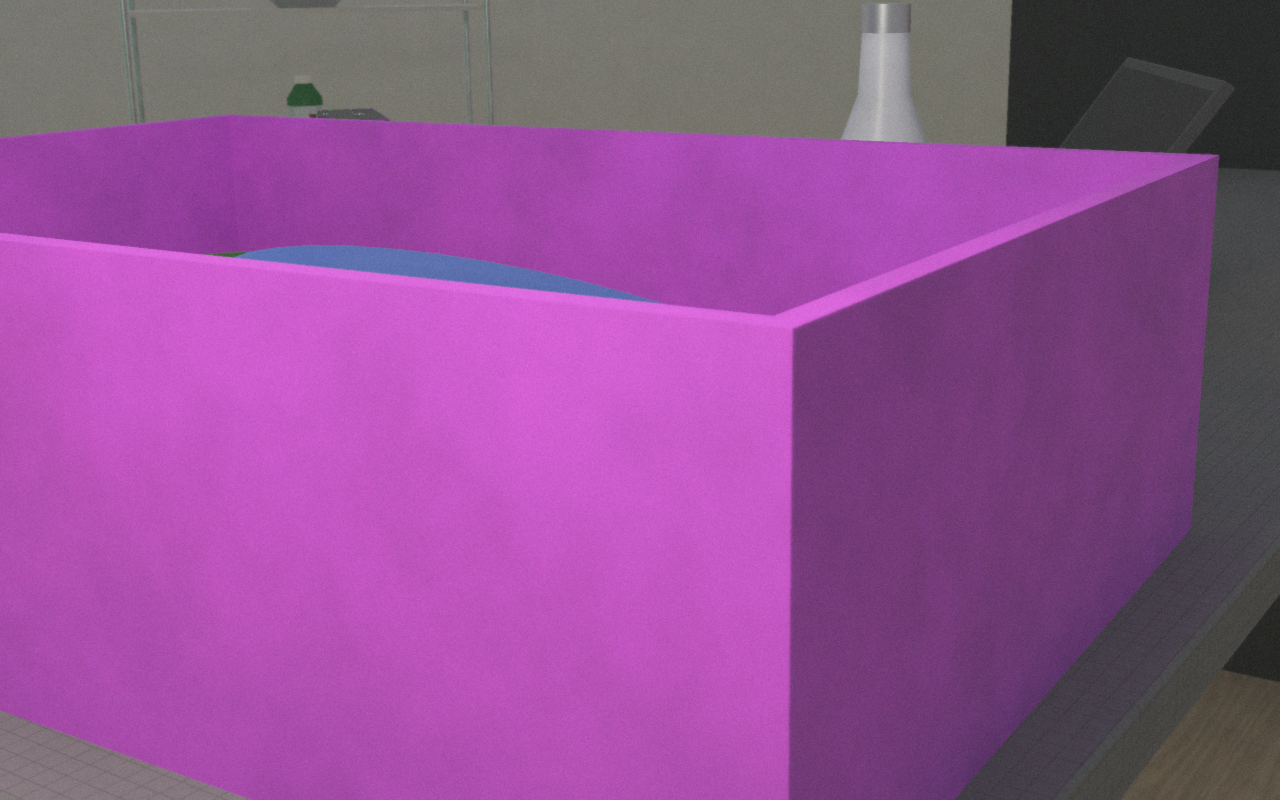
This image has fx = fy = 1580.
Tell me the distance from the viewpoint to the surface at (x=768, y=211). Report lengths in cm. Answer: 79.3 cm
What's the depth of the surface at (x=387, y=166) in this frame? Report lengths in cm. Answer: 92.0 cm
checking depth order, the surface at (x=289, y=252) or the surface at (x=397, y=754) nearer the camera? Answer: the surface at (x=397, y=754)
Could you work out the distance between the surface at (x=841, y=390) and the surface at (x=289, y=252)? Report lengths in cm. Answer: 33.1 cm
Depth of the surface at (x=841, y=390) from the viewer? Report lengths in cm. Answer: 38.1 cm
